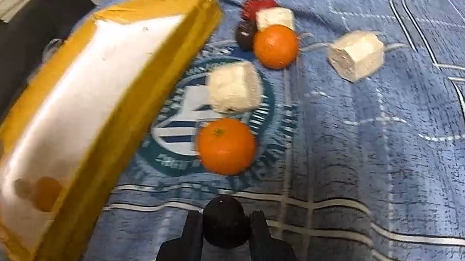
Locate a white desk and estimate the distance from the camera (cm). not in view
Give the pixel coordinates of the blue-clothed desk. x=419, y=143
is there a dark round fruit here yes
